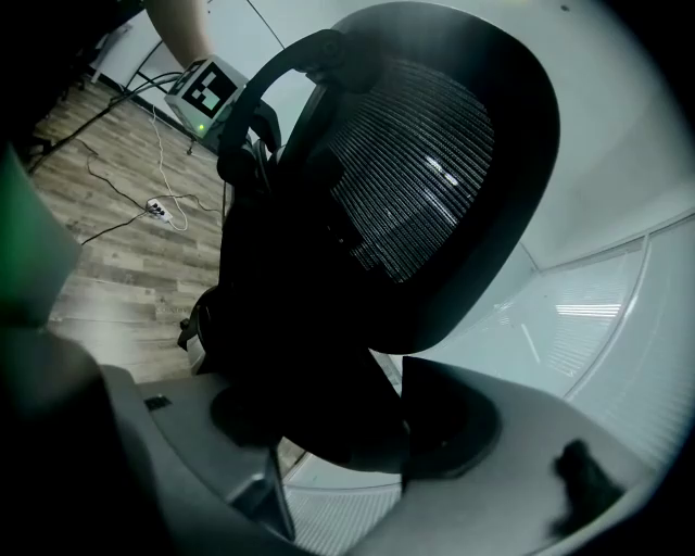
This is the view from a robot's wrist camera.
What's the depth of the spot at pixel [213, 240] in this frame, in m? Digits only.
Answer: 1.20
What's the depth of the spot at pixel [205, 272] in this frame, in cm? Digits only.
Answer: 100
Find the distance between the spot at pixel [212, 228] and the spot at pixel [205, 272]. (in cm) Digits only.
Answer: 54
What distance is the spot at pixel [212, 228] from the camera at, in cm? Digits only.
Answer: 125
